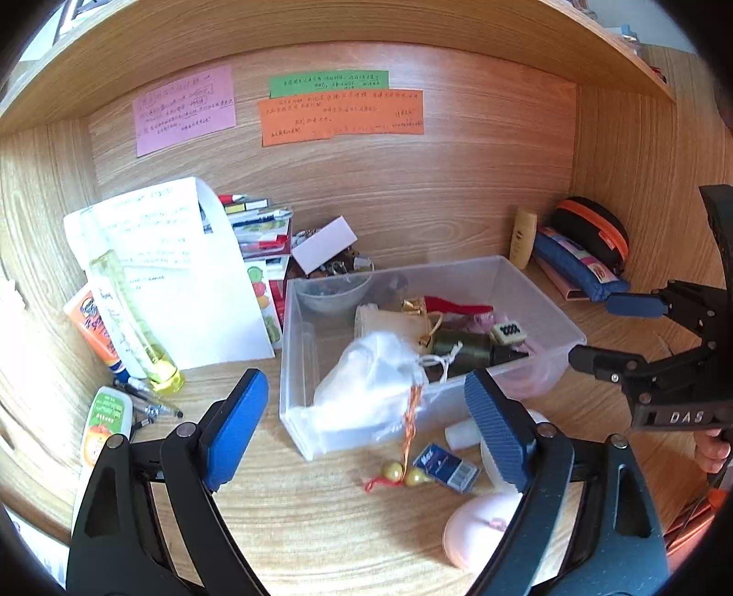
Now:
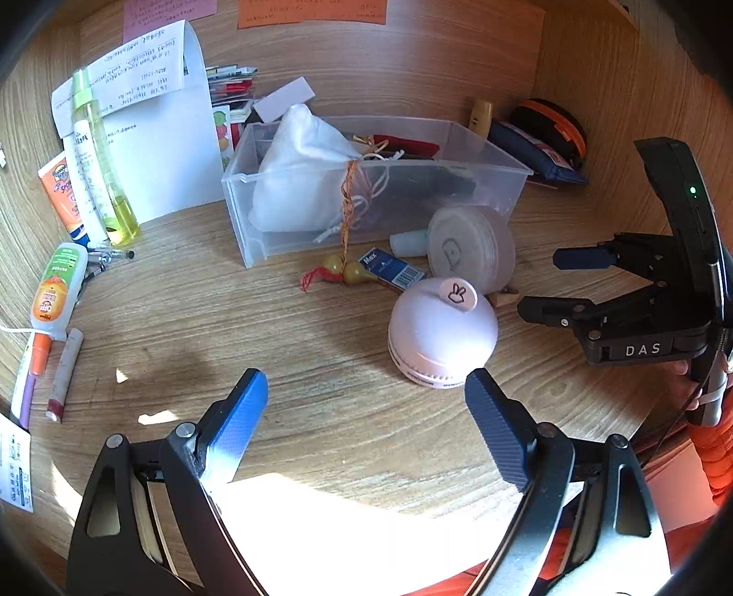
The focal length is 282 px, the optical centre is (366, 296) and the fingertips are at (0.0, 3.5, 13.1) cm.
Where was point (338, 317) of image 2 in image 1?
[399, 517]
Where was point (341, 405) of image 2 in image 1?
[402, 588]
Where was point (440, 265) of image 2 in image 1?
[490, 466]
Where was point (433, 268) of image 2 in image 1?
[483, 463]
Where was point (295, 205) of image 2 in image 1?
[354, 417]
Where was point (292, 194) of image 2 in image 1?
[353, 415]
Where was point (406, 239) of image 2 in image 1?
[459, 430]
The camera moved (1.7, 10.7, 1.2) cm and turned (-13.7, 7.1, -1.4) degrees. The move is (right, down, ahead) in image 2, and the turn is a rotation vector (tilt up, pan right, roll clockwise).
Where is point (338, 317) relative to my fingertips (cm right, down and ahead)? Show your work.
Same point in image 1: (399, 517)
Lens distortion: too large to triangulate
Estimated depth: about 18.3 cm
Right of the camera = (x - centre x) * depth / focal length = (338 - 366) * 18.3 / 282 = -1.8 cm
Down from the camera = (y - centre y) * depth / focal length = (317 - 296) * 18.3 / 282 = 1.4 cm
From the fingertips = (right, down, depth) - fingertips = (-1.8, 1.4, 18.3) - (0.0, 3.5, 13.1) = (-1.8, -2.1, 5.2) cm
Between the fingers? no
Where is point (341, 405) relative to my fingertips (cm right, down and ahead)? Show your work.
Same point in image 1: (402, 588)
Lens distortion: too large to triangulate
Estimated depth: about 14.4 cm
Right of the camera: about -1.4 cm
Down from the camera: about 5.9 cm
From the fingertips = (right, down, depth) - fingertips = (-1.4, 5.9, 14.4) - (0.0, 3.5, 13.1) = (-1.4, 2.4, 1.3) cm
Between the fingers? no
